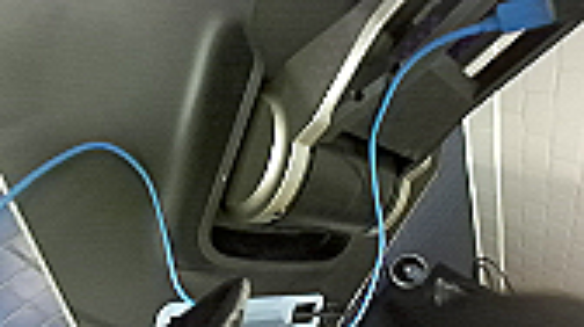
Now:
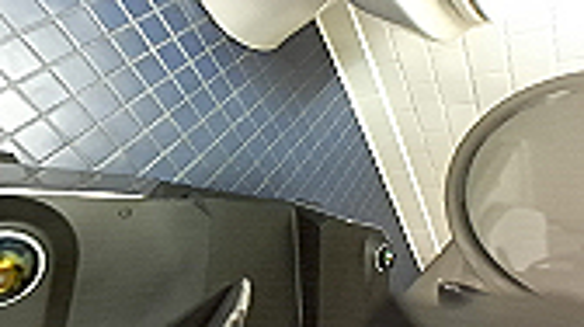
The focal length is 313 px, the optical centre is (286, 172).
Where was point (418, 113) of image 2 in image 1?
out of view
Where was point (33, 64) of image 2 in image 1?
out of view
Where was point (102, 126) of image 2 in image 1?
out of view
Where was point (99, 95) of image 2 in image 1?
out of view
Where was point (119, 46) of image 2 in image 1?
out of view
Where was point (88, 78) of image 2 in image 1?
out of view
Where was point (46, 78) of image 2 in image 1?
out of view
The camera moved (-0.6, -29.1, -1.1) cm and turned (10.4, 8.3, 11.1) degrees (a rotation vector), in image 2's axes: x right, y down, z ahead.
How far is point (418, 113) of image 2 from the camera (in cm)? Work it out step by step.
Same point in image 1: out of view, so can't triangulate
Depth ≈ 92.1 cm
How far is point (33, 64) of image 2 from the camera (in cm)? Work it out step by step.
Same point in image 1: out of view, so can't triangulate
Depth ≈ 46.8 cm
